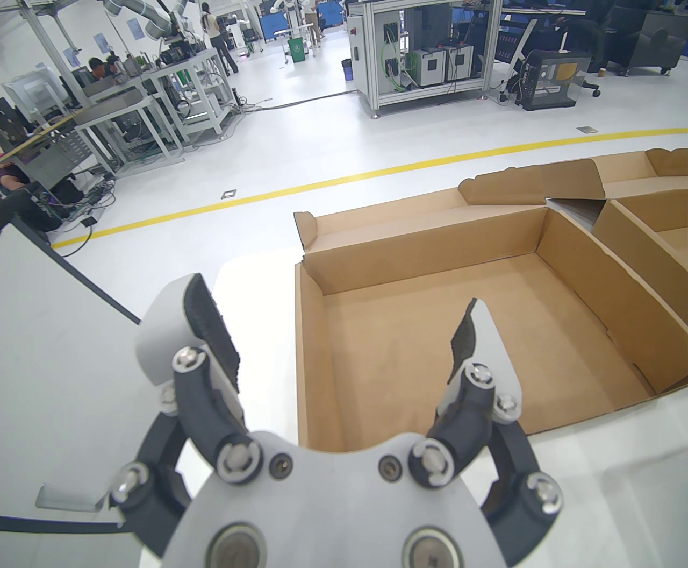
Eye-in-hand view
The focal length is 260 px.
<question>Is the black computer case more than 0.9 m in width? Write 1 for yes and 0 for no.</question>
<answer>0</answer>
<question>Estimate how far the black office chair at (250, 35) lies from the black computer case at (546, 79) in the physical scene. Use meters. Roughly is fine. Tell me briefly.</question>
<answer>6.19 m or so.</answer>
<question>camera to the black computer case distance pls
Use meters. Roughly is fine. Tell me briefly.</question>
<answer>Looks like 2.21 m.</answer>
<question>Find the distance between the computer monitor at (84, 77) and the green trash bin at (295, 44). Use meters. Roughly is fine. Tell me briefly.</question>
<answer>I get 3.66 m.</answer>
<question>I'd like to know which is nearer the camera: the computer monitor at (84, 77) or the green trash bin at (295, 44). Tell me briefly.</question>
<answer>The computer monitor.</answer>
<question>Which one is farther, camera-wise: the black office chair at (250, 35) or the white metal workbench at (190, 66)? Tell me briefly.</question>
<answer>The black office chair.</answer>
